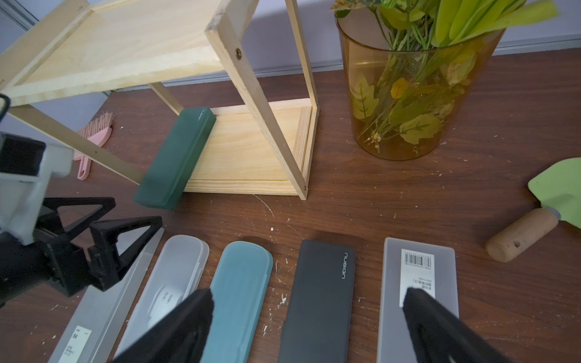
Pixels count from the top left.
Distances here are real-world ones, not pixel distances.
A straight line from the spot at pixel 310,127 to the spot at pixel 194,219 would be 25 cm long.
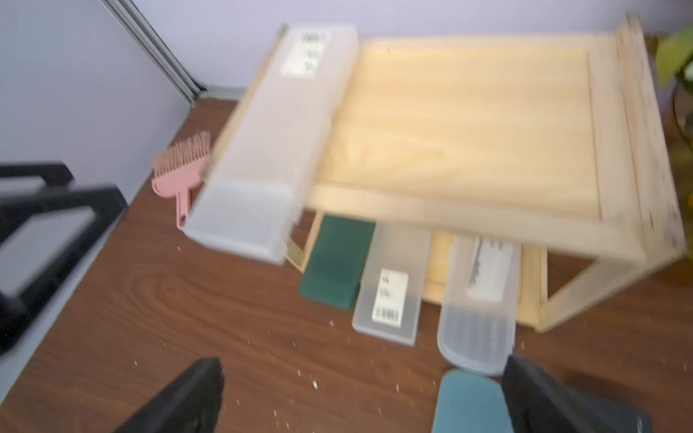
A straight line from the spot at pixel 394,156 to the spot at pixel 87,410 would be 53 cm long.
